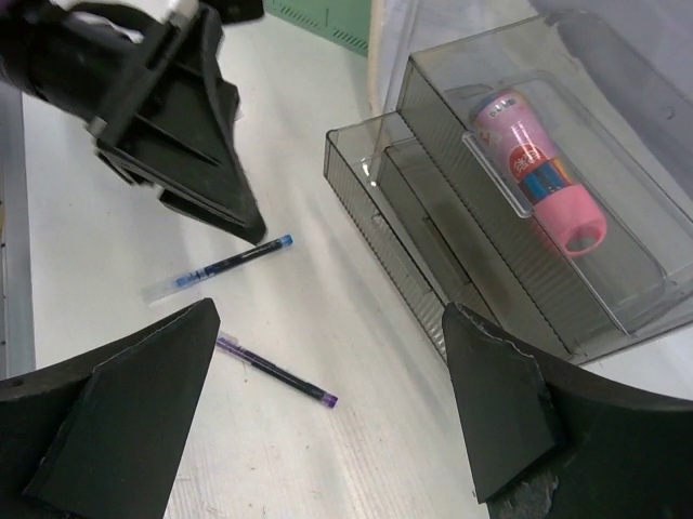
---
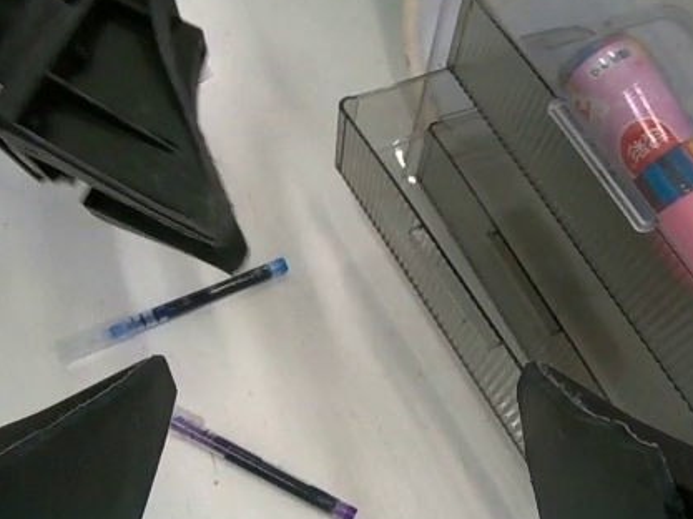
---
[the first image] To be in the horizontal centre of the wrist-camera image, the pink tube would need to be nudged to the left.
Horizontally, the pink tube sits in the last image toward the right.
